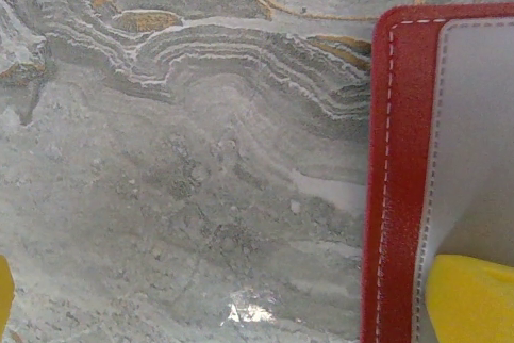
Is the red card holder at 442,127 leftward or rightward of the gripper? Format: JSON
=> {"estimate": "right"}
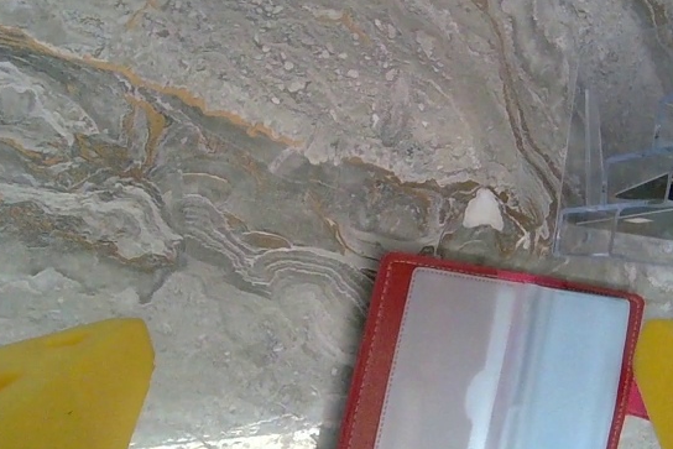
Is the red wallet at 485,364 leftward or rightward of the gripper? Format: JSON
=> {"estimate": "right"}
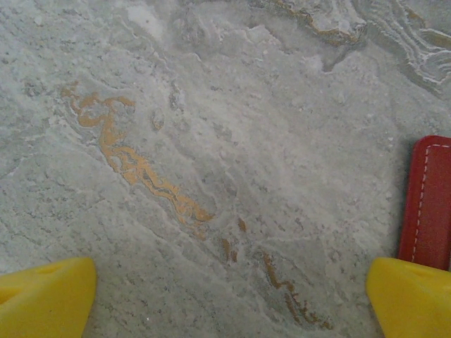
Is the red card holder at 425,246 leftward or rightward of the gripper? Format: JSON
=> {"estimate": "right"}
